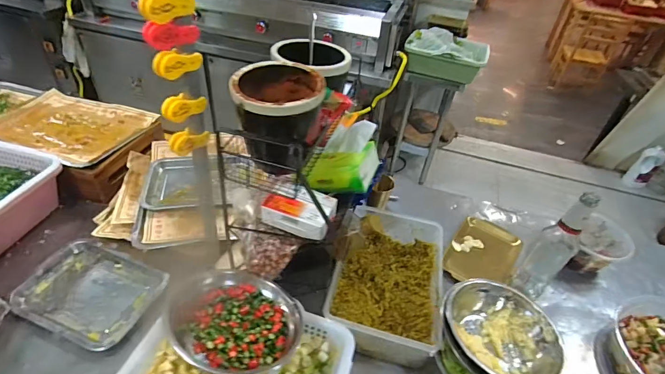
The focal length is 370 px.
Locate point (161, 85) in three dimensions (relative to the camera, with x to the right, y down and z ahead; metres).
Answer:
(-0.883, -0.526, 1.921)

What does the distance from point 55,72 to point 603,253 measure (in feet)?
8.247

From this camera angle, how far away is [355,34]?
5.254ft

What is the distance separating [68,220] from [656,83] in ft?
8.113

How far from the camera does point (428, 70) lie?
172.1 cm

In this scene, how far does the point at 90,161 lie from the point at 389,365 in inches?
29.80

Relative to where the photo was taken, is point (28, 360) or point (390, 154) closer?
point (28, 360)

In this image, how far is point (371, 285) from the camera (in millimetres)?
750

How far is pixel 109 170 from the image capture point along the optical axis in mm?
854

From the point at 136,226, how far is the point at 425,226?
1.990ft

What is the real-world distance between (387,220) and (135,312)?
537 millimetres

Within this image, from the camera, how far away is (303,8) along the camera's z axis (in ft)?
5.699

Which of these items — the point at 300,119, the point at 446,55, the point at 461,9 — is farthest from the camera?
the point at 461,9

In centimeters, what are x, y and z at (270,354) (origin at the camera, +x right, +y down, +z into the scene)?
(-8.6, 23.1, 51.2)

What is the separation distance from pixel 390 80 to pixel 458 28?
511 mm

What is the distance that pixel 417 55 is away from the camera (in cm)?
168.6

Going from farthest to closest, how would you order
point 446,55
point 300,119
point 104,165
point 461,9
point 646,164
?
point 646,164 > point 461,9 > point 446,55 > point 104,165 > point 300,119

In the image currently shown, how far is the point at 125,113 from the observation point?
1.001 meters

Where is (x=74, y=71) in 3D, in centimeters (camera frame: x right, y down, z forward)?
(-140.0, -62.4, 200.6)

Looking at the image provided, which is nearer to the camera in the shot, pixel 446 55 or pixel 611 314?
pixel 611 314

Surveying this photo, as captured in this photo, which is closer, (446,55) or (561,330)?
(561,330)

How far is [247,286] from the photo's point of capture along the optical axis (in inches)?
22.87

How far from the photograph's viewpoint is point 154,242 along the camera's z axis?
755 mm
